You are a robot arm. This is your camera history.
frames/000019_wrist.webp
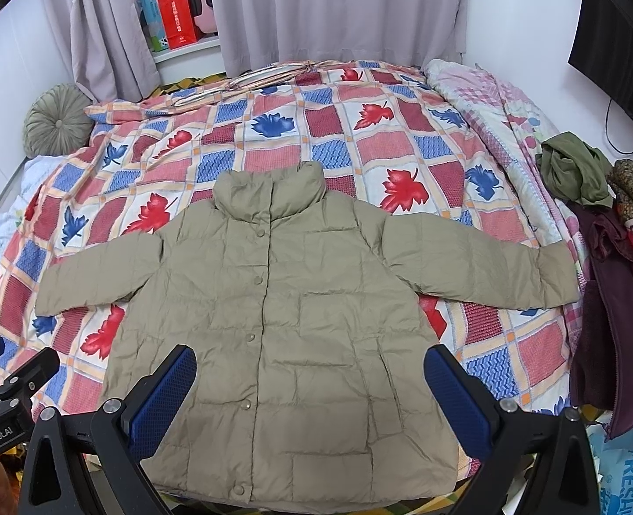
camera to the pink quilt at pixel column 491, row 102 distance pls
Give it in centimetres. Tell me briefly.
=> Maybe 67.2 cm.
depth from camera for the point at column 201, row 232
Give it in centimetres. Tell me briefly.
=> That's 49.7 cm.
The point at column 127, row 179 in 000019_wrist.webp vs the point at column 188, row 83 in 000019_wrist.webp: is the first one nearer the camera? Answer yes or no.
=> Yes
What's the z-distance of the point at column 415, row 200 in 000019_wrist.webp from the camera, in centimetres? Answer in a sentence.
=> The point at column 415, row 200 in 000019_wrist.webp sits about 52.8 cm away.
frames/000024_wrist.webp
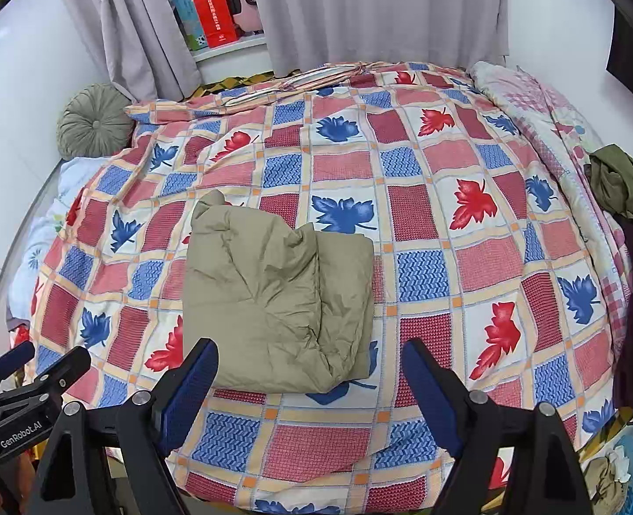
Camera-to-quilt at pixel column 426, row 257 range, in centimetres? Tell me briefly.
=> Maybe 47.9 cm.
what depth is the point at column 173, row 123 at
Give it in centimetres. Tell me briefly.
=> About 78.0 cm from the camera.
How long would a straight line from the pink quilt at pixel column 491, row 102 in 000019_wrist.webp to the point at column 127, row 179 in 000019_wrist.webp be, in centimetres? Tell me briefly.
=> That's roughly 118.3 cm.
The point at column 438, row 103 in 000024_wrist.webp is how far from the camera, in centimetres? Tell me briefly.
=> It's 67.8 cm away.
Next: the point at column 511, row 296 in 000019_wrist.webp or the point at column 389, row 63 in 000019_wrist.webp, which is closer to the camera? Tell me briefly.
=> That's the point at column 511, row 296 in 000019_wrist.webp.
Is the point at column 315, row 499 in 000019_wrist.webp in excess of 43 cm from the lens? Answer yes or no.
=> No
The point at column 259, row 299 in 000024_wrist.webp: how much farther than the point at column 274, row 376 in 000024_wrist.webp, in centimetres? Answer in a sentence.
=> The point at column 259, row 299 in 000024_wrist.webp is 6.1 cm farther back.
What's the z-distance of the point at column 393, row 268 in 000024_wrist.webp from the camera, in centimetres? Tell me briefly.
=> That's 48.1 cm.
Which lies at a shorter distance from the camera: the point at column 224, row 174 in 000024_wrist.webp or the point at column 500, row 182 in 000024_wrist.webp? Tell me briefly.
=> The point at column 500, row 182 in 000024_wrist.webp is nearer.
